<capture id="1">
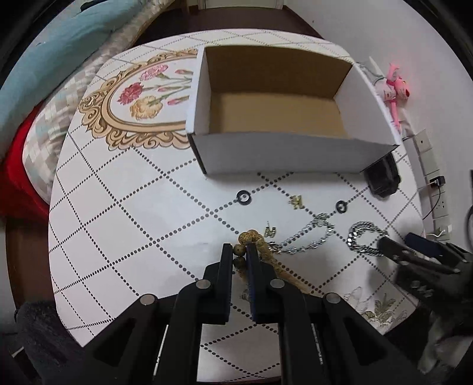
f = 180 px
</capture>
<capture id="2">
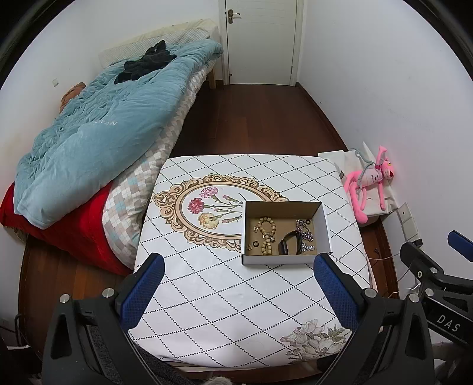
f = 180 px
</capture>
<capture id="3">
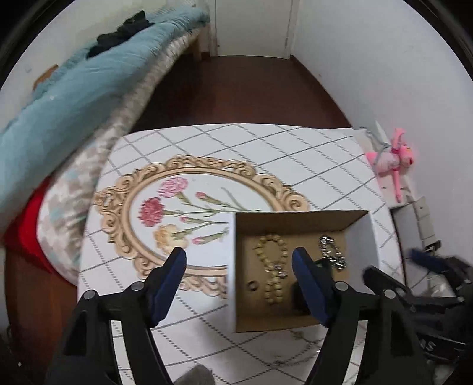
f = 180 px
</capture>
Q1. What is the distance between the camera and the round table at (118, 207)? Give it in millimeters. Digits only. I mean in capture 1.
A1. 175

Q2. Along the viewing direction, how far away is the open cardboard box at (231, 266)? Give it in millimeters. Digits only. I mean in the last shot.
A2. 157

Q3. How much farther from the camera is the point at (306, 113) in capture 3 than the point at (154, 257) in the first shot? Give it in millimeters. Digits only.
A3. 926

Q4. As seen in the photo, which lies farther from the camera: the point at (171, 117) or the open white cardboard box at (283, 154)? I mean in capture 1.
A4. point at (171, 117)

